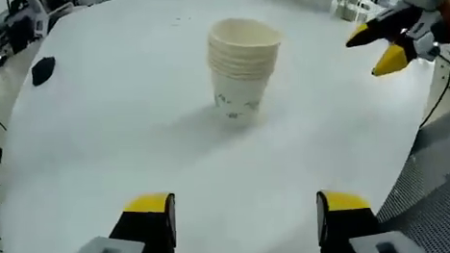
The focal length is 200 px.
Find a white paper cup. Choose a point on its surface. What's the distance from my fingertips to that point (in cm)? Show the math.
Where the fingertips would meet: at (242, 178), depth ≈ 12.4 cm
White paper cup: at (238, 97), depth ≈ 22.8 cm
Forward = object depth - fingertip depth = 22.8 - 12.4 = 10.4 cm
Right of the fingertips ≈ -0.6 cm
Down from the fingertips ≈ -5.3 cm
Distance = √(forward² + right² + down²) = √(10.4² + (-0.6)² + (-5.3)²) = 11.7 cm
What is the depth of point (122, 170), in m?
0.194
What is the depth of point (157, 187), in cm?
18.9
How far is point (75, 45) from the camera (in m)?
0.406
